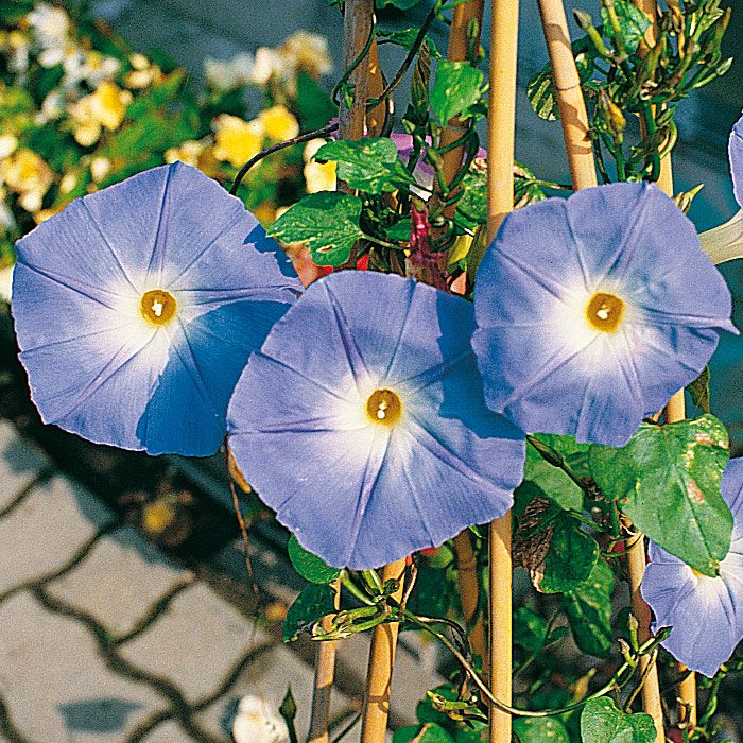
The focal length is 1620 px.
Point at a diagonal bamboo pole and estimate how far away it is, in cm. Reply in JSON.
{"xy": [345, 127], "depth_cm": 49.5}
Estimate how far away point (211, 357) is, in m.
0.482
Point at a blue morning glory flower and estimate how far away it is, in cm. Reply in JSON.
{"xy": [147, 309], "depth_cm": 49.2}
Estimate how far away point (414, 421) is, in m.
0.460
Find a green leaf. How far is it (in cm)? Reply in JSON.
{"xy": [673, 487], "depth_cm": 46.9}
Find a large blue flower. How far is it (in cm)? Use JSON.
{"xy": [373, 421], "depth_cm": 46.5}
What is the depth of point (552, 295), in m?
0.439
